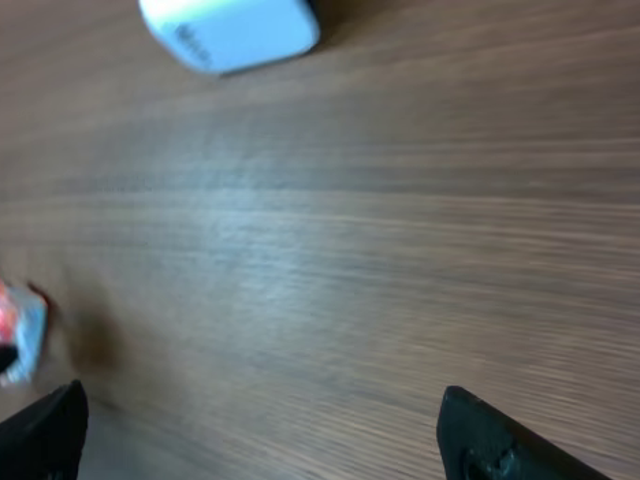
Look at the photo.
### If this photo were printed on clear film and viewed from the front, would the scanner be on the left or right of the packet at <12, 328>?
Right

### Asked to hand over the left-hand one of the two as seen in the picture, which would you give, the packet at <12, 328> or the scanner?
The packet

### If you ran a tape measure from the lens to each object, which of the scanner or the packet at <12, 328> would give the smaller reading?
The scanner

